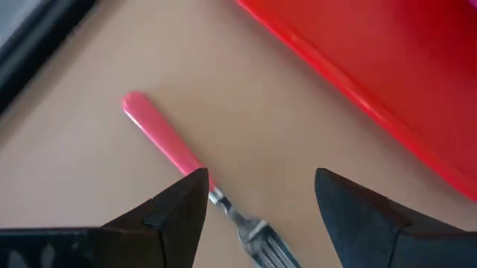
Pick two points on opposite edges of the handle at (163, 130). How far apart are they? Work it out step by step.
Actual size ≈ 1.8 cm
Endpoints: (152, 141), (170, 125)
Size in pixels = √((170 - 152)² + (141 - 125)²) = 24 px
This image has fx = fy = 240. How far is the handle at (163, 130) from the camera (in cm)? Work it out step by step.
Distance from the camera = focal length × actual size / size in pixels = 240 × 1.8 / 24 = 18.0 cm
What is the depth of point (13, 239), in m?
0.04
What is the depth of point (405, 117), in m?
0.19
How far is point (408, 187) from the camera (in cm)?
19.2
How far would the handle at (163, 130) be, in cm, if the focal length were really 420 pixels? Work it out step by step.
Distance from the camera = focal length × actual size / size in pixels = 420 × 1.8 / 24 = 31.5 cm
